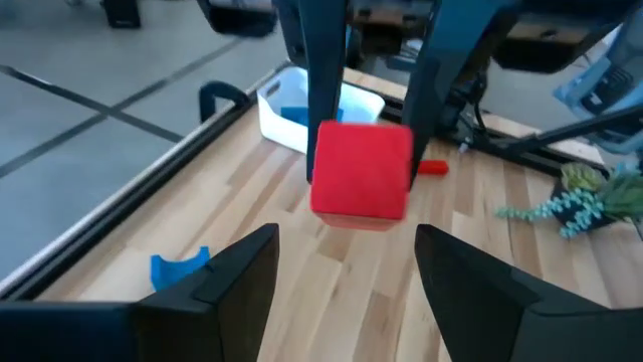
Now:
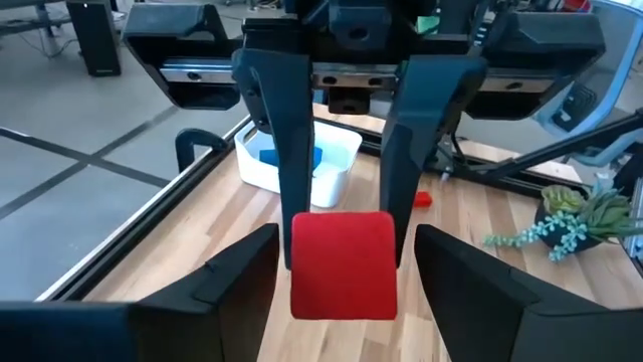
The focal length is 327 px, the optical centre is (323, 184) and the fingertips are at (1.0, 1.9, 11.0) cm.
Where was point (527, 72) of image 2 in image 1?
[563, 19]
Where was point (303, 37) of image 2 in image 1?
out of view
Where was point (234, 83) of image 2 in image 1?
[272, 11]
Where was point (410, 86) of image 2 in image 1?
[443, 19]
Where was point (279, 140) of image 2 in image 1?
[312, 63]
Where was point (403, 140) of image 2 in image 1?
[429, 70]
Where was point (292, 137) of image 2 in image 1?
[325, 61]
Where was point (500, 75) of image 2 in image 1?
[534, 21]
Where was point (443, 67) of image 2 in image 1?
[478, 2]
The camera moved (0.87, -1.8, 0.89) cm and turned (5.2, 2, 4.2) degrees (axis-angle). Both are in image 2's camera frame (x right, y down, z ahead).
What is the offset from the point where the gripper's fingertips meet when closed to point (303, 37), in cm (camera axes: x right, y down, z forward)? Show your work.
Match in image 1: out of view, so can't triangulate
Estimated depth ≈ 13.1 cm
Right of the camera = (x - centre x) * depth / focal length = (303 - 323) * 13.1 / 327 = -0.8 cm
Down from the camera = (y - centre y) * depth / focal length = (37 - 184) * 13.1 / 327 = -5.9 cm
Offset = (right, down, depth) - fingertips = (-0.8, -5.9, 13.1) - (1.0, 1.9, 11.0) = (-1.8, -7.8, 2.1) cm
Would closing now pinch that exact spot? no
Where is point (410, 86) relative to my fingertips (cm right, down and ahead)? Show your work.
Match in image 1: (443, 19)
Lens distortion: small
With the camera's turn undone = (443, 19) rotated by (-5.2, -2, -4.2) degrees = (415, 49)
Shift in y = 49 - 86 = -37 px
Pixels from centre = 49 - 184 = -135 px
Depth = (focal length * move down - pixels from centre * move ahead) / shift = (327 * (-1.8) - (-135) * 0.89) / (-37) = (-588.6 - (-120.15)) / (-37) = -468.45 / (-37) = 12.7 cm
Right of the camera = (x - centre x) * depth / focal length = (410 - 323) * 12.7 / 327 = 3.4 cm
Down from the camera = (y - centre y) * depth / focal length = (86 - 184) * 12.7 / 327 = -3.8 cm
Offset = (right, down, depth) - fingertips = (3.4, -3.8, 12.7) - (1.0, 1.9, 11.0) = (2.4, -5.7, 1.7) cm
Would closing now pinch that exact spot? no
